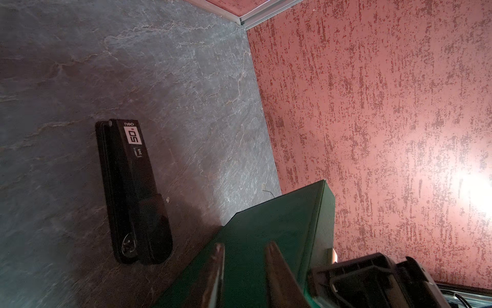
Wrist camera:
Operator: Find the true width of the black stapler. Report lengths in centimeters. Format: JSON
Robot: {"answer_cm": 5.7}
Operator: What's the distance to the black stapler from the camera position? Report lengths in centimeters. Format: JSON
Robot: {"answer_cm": 17.1}
